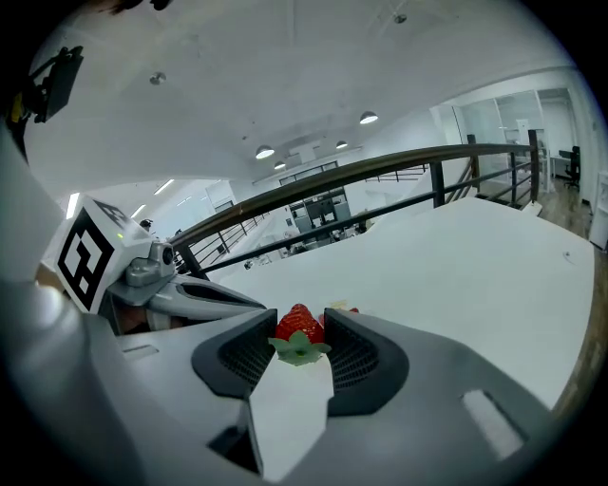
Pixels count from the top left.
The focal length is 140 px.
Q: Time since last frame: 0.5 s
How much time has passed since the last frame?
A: 0.5 s
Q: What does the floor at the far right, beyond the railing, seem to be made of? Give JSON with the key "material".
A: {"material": "wood"}
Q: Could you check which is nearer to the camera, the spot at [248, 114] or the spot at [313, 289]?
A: spot at [313, 289]
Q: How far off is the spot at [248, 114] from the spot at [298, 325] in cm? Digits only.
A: 435.7
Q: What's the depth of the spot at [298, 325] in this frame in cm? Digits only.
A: 8.4
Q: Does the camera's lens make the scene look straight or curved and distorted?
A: Curved, like a fisheye view
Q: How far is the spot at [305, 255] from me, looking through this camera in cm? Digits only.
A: 51.8
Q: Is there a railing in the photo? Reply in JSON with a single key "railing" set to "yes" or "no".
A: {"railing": "yes"}
